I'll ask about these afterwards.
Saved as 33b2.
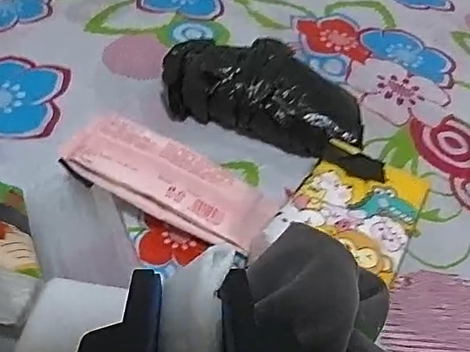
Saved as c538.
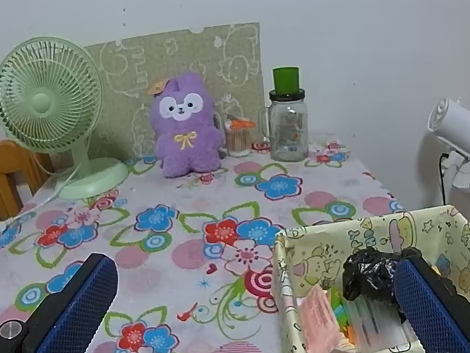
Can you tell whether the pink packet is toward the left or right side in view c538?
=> Right.
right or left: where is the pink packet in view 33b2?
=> Left.
